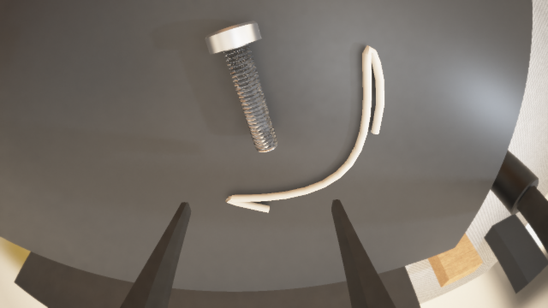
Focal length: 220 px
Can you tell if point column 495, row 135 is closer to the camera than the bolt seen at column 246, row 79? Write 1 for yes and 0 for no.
0
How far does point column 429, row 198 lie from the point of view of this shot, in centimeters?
Maybe 20.7 cm.
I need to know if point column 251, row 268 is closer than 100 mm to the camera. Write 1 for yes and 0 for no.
0
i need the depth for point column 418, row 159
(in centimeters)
About 17.8 cm.
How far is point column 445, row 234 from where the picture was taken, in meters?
Roughly 0.258 m.
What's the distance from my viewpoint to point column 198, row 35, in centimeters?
I'd say 12.2 cm.
